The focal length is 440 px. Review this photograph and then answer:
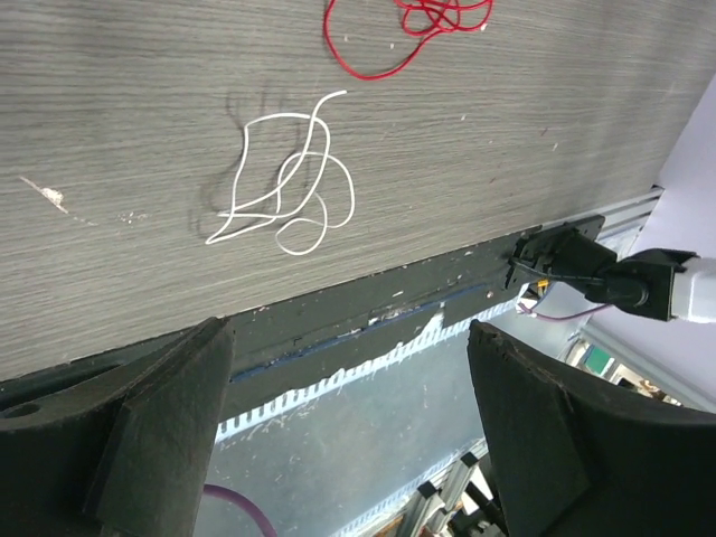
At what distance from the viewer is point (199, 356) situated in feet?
0.38

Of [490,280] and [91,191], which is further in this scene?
[490,280]

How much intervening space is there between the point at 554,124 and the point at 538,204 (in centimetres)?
9.4

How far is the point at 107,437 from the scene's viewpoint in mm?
72

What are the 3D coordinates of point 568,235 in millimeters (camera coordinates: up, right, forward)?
(44, 260, 542)

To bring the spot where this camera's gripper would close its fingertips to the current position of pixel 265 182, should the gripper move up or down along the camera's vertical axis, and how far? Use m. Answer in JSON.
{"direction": "up", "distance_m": 0.070}

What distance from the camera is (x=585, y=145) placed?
478mm

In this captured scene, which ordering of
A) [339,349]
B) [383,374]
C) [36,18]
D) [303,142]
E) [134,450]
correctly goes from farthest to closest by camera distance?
[383,374] > [339,349] > [303,142] > [36,18] > [134,450]

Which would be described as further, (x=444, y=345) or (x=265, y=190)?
(x=444, y=345)

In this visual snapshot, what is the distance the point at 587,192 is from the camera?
547 millimetres

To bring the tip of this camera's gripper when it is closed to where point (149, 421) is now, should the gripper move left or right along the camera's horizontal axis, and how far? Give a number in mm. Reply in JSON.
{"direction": "left", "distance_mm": 38}

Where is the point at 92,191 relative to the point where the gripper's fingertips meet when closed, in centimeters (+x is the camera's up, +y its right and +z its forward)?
(5.5, -12.2, 5.5)

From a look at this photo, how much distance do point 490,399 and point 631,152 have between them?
577mm

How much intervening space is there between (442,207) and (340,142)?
13.5 centimetres

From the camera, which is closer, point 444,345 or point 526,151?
point 526,151

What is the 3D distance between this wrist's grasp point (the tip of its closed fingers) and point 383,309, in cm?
25.8

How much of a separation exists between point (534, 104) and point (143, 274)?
337 mm

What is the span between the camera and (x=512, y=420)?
105mm

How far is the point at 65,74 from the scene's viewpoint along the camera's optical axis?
0.574 feet

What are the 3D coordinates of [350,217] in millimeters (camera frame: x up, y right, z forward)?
(38, -6, 316)

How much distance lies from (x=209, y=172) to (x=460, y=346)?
0.41 metres

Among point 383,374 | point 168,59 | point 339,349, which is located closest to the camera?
point 168,59

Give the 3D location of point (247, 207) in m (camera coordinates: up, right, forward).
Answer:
(0.038, -0.066, 0.260)

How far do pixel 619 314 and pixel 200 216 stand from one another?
807 mm

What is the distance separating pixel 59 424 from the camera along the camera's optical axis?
0.06 m

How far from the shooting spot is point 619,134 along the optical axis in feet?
1.68

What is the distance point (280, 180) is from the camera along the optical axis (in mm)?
264
